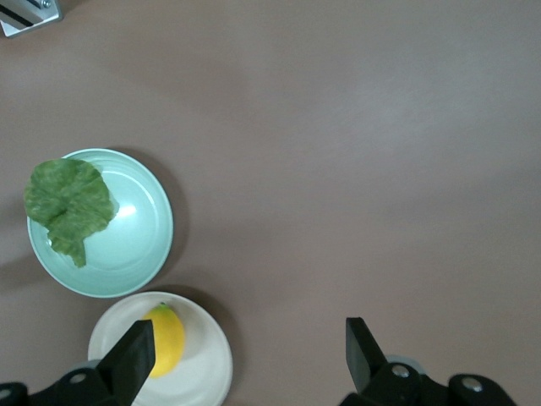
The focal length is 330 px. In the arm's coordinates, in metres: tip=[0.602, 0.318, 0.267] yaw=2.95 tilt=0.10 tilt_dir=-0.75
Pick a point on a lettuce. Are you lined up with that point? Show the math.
Lettuce: at (66, 192)
Spot straight below the gripper: (279, 237)
Offset right in the image ≈ -0.277 m
Offset up in the image ≈ 0.061 m
Image right, in the arm's axes = (cos(yaw), sin(yaw)) = (cos(2.95), sin(2.95)) = (-0.982, 0.190)
Image up, in the arm's axes = (-sin(yaw), cos(yaw)) = (-0.190, -0.982)
Move = offset right × image right + offset up × image up = -0.277 × (-0.982, 0.190) + 0.061 × (-0.190, -0.982) = (0.260, -0.113) m
New position = tip + move = (0.602, 0.318) + (0.260, -0.113) = (0.862, 0.205) m
Distance to move = √(0.260² + (-0.113)²) = 0.283 m
Lined up (within 0.02 m)? 0.283 ≥ 0.02, so no
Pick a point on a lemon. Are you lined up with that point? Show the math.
Lemon: at (167, 326)
Spot straight below the gripper: (279, 237)
Offset right in the image ≈ -0.143 m
Offset up in the image ≈ -0.112 m
Image right, in the arm's axes = (cos(yaw), sin(yaw)) = (cos(2.95), sin(2.95)) = (-0.982, 0.190)
Image up, in the arm's axes = (-sin(yaw), cos(yaw)) = (-0.190, -0.982)
Move = offset right × image right + offset up × image up = -0.143 × (-0.982, 0.190) + (-0.112) × (-0.190, -0.982) = (0.162, 0.083) m
New position = tip + move = (0.602, 0.318) + (0.162, 0.083) = (0.764, 0.401) m
Distance to move = √(0.162² + 0.083²) = 0.182 m
Lined up (within 0.02 m)? 0.182 ≥ 0.02, so no
